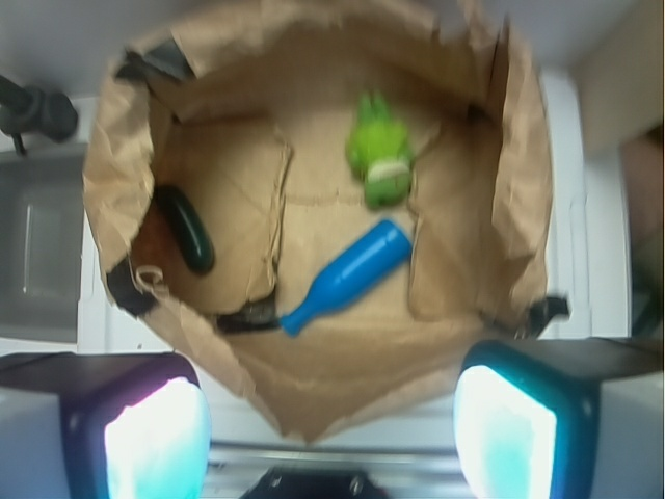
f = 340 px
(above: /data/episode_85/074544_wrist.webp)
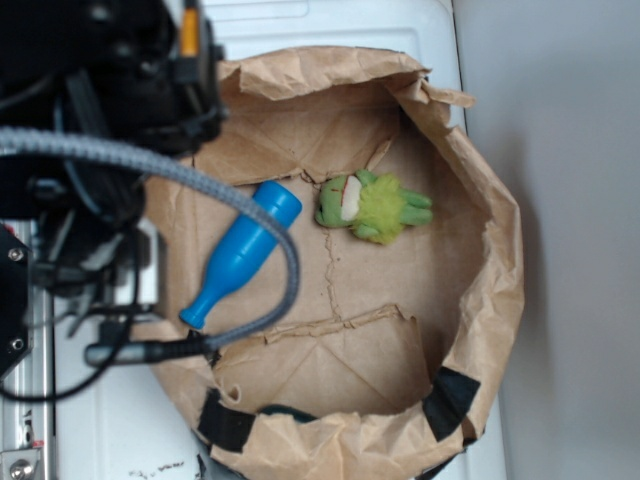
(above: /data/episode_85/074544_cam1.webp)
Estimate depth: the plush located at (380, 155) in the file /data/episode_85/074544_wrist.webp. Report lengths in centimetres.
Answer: 24.8
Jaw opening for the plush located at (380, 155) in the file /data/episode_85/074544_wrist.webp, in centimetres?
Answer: 4.8
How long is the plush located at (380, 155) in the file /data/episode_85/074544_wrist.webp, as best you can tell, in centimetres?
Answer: 8.6
